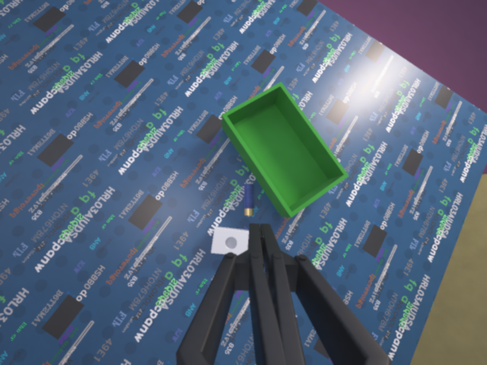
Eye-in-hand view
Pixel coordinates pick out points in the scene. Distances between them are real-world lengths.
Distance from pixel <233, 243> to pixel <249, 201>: 6.8cm
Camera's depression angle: 79 deg
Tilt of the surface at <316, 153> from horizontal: 90 deg
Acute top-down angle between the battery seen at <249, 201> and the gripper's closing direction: 89 deg
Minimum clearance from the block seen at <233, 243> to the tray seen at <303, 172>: 4.7cm
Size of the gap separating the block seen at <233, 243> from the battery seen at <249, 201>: 2.1cm
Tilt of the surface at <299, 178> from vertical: 90 deg
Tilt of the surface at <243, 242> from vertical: 90 deg
